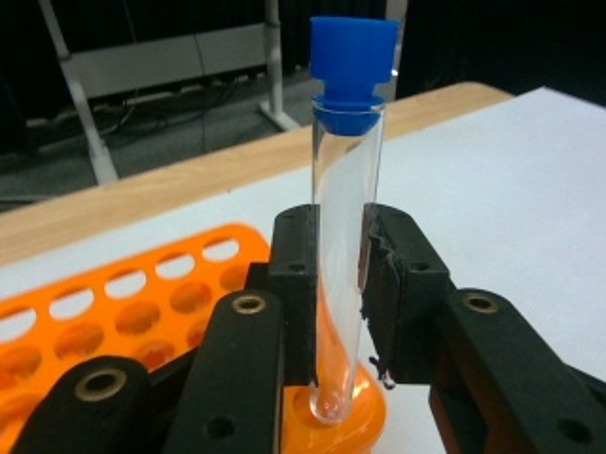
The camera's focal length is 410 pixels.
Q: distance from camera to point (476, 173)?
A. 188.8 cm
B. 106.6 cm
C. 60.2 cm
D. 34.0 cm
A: D
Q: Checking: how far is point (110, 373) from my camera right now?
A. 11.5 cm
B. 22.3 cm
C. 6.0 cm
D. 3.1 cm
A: C
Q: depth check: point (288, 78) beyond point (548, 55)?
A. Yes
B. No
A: A
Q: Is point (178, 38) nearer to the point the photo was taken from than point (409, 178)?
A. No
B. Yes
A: A
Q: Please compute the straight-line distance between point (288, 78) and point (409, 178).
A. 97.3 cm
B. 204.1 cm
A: B
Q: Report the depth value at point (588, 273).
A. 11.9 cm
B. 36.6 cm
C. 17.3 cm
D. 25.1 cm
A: D
